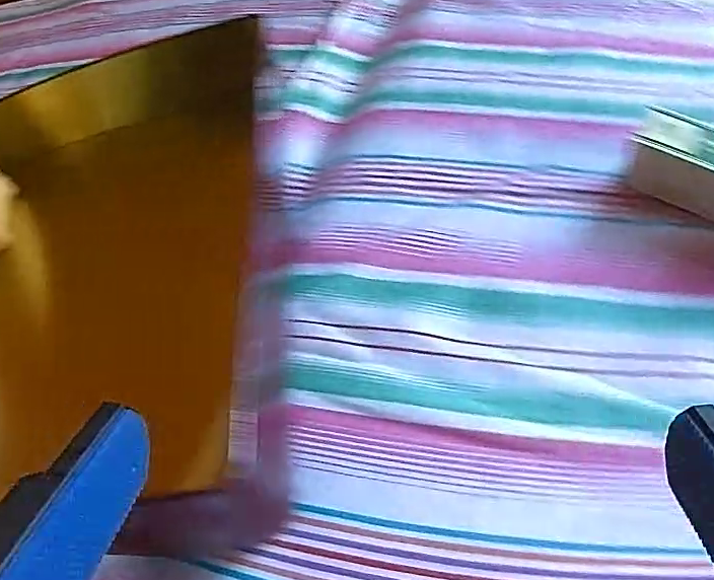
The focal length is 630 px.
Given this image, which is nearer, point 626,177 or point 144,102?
point 626,177

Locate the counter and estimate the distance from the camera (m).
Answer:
(510,346), 0.239 m

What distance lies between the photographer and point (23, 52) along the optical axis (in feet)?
1.752

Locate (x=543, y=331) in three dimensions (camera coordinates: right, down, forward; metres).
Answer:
(0.073, 0.017, 0.240)

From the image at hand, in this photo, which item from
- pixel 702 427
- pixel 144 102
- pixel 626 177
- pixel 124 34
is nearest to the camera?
pixel 702 427

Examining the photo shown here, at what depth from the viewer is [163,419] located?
25.2cm

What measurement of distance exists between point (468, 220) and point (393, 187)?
0.044 m

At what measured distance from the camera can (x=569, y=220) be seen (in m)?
0.272

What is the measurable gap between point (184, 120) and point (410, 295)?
0.205 m

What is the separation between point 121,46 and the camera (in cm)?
47.6

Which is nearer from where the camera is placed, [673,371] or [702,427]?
[702,427]

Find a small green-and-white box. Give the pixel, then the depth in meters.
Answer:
(708,173), 0.238 meters

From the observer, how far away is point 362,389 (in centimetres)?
23.9

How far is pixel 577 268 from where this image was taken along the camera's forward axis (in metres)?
0.255

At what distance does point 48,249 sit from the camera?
332 mm

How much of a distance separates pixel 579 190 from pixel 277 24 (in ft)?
0.878

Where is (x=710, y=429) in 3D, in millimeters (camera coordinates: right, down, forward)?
(60, 26, 94)

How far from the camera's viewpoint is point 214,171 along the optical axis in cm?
33.7

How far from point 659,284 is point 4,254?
35.8cm
